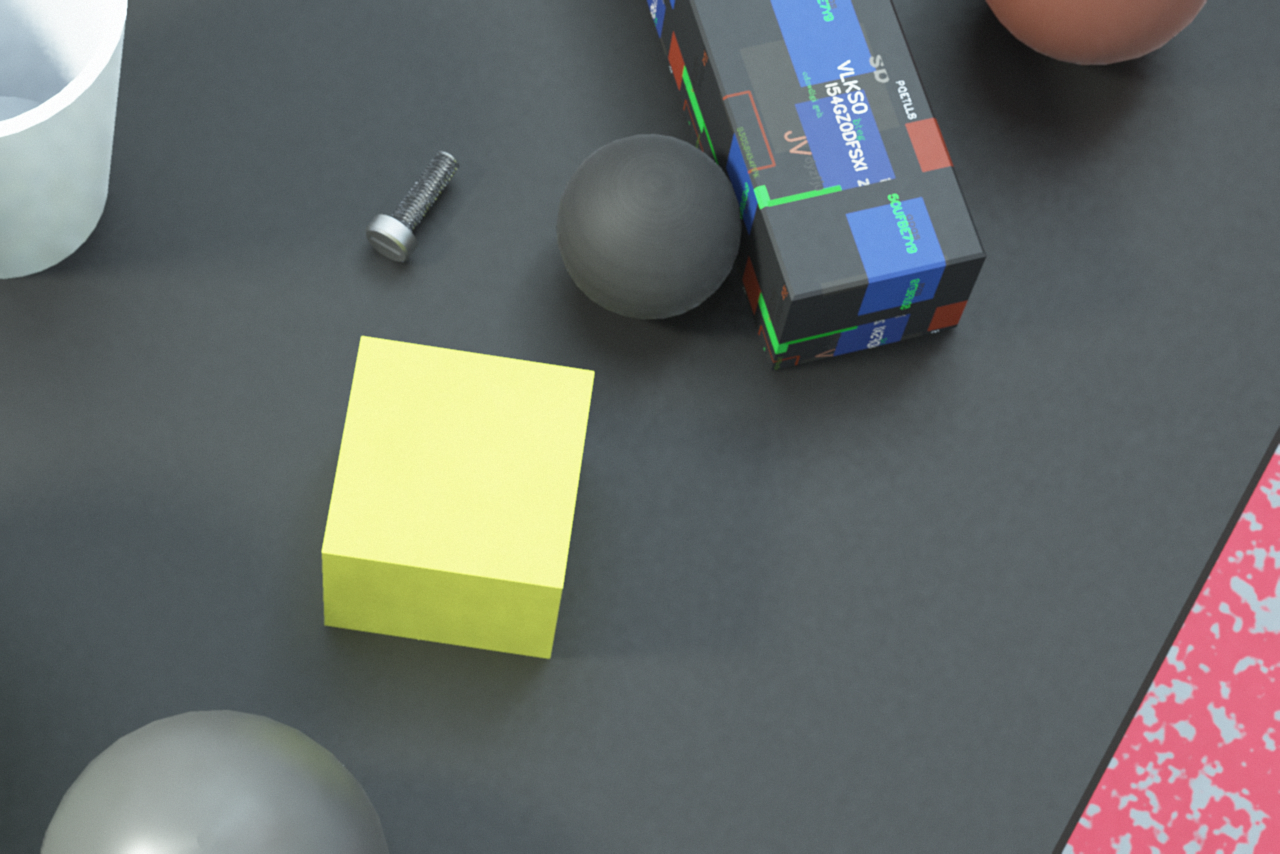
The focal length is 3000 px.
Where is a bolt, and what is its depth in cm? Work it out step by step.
Location: (411, 211)
Opposite edges: (380, 252), (452, 156)
Apparent size = √((452 - 380)² + (252 - 156)²) = 120 px
True size ≈ 2.7 cm
Distance = focal length · true size / apparent size = 3000 · 2.7 / 120 = 67.5 cm
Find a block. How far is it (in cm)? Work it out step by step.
Location: (454, 497)
Opposite edges: (431, 640), (474, 353)
Apparent size = √((474 - 431)² + (640 - 353)²) = 290 px
True size ≈ 6.2 cm
Distance = focal length · true size / apparent size = 3000 · 6.2 / 290 = 64.1 cm
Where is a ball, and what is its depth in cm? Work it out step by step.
Location: (648, 226)
Opposite edges: (583, 161), (713, 291)
Apparent size = √((713 - 583)² + (291 - 161)²) = 184 px
True size ≈ 3.9 cm
Distance = focal length · true size / apparent size = 3000 · 3.9 / 184 = 63.6 cm
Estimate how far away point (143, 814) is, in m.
0.54
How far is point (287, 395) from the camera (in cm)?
64.6
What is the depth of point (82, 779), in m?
0.56
